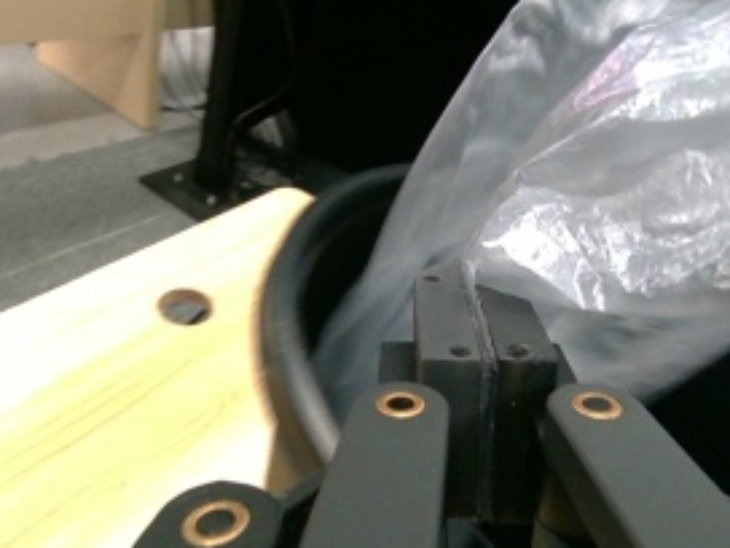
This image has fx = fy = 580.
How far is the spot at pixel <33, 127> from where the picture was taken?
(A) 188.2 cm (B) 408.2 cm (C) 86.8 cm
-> A
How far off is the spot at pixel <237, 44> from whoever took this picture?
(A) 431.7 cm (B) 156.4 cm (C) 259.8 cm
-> B
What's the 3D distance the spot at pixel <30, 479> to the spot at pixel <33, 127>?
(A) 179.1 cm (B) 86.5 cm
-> A
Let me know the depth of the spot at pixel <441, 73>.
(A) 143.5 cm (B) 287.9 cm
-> A
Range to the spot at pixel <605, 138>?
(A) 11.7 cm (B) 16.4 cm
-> A
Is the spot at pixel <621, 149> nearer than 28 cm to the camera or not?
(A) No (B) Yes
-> B
